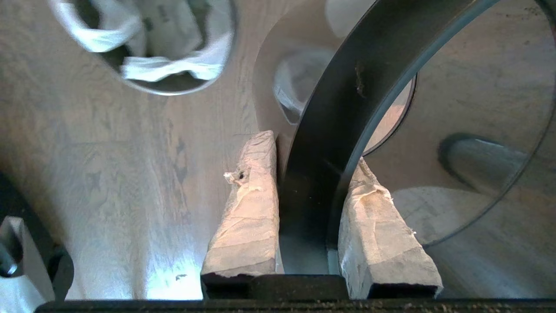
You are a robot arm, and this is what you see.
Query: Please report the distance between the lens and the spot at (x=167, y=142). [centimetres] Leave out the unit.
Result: 76.1
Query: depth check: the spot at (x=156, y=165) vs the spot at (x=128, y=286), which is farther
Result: spot at (x=128, y=286)
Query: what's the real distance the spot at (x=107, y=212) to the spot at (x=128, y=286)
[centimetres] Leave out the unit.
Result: 32.6
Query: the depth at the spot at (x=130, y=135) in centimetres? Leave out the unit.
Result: 71.9
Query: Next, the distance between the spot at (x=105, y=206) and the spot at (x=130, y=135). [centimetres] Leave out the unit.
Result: 22.6
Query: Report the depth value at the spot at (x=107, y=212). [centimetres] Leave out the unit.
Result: 78.9
